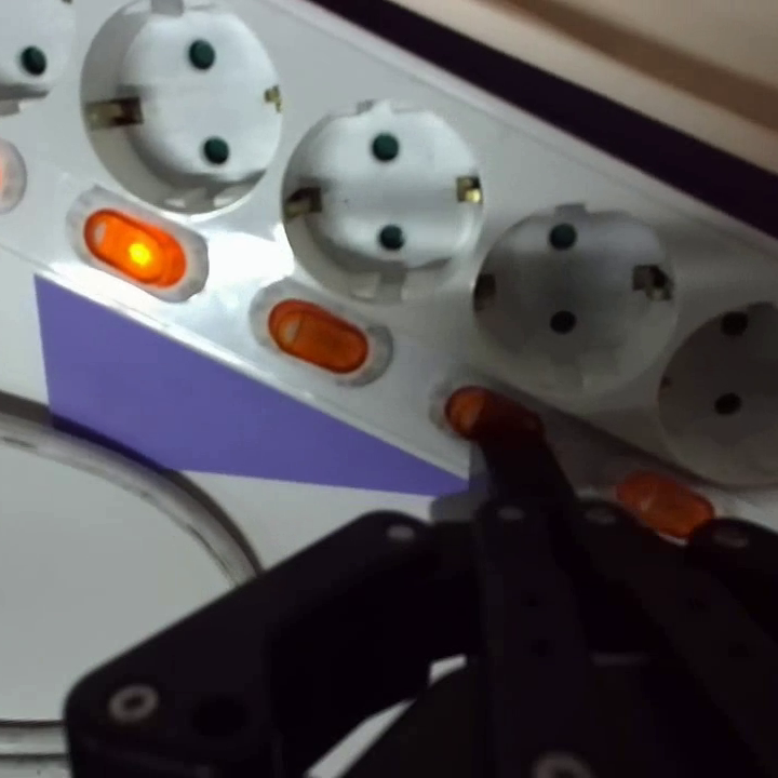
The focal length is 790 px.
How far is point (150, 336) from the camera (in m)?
0.210
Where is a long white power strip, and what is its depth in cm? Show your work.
Location: (358, 190)
Endpoints: (355, 425), (508, 105)
Span in the image = √((508 − 355)² + (425 − 105)²) = 355 px
Actual span ≈ 7.2 cm
Distance = focal length × actual span / span in the image = 790 × 7.2 / 355 = 16.0 cm
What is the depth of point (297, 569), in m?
0.110
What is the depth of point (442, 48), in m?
0.158
